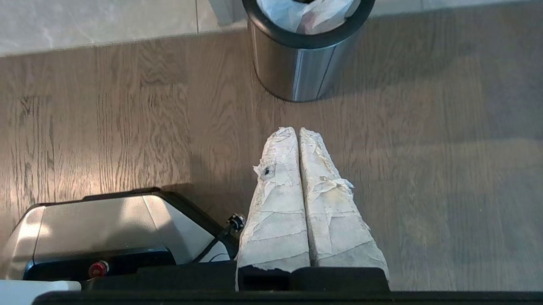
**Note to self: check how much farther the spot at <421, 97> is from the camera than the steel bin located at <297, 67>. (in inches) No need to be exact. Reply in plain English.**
by 10 in

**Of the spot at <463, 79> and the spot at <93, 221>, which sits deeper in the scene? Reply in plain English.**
The spot at <463, 79> is further away.

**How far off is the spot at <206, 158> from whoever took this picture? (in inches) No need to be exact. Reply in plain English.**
It's roughly 30 in from the lens.

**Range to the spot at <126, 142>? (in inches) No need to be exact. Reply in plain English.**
Roughly 30 in.

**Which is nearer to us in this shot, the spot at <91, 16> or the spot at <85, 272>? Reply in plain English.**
I'd say the spot at <85, 272>.

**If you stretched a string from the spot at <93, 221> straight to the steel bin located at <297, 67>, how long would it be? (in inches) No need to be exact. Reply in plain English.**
It comes to 18 in.

